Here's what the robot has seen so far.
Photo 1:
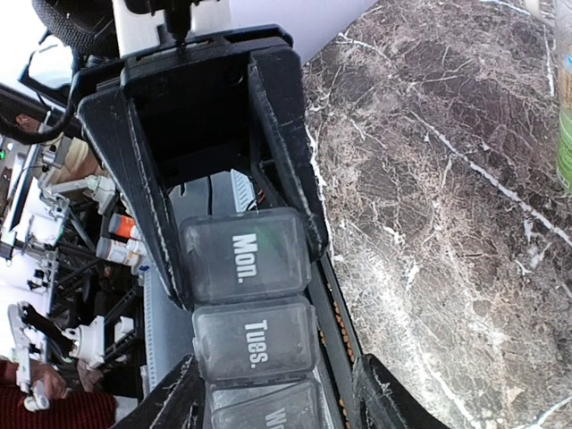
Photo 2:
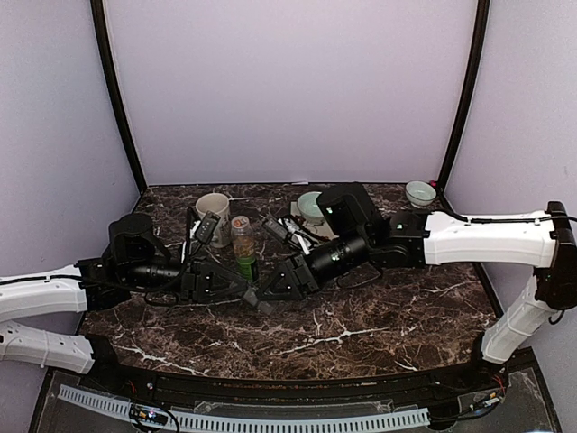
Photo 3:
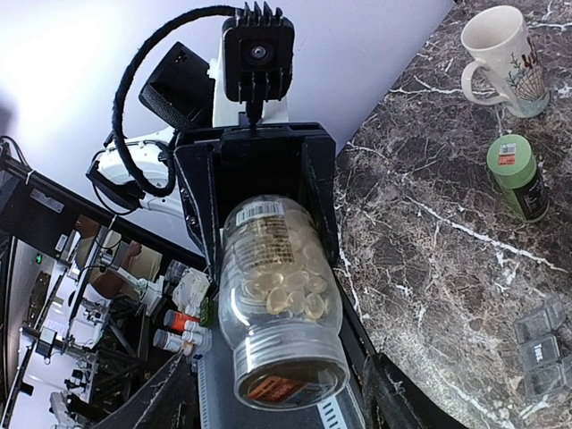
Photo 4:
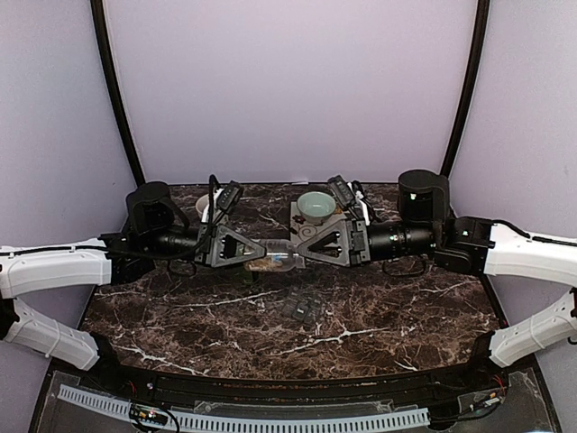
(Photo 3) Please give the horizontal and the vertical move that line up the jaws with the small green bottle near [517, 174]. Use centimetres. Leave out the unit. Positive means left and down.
[-22.1, -2.6]
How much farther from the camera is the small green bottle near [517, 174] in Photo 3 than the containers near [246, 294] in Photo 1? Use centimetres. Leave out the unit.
12.8
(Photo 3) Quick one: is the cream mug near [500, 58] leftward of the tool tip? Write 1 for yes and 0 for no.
0
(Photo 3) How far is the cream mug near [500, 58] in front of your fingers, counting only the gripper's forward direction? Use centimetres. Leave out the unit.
25.0
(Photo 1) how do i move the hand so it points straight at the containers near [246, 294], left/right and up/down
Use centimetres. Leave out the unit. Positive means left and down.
[+1.0, -2.5]
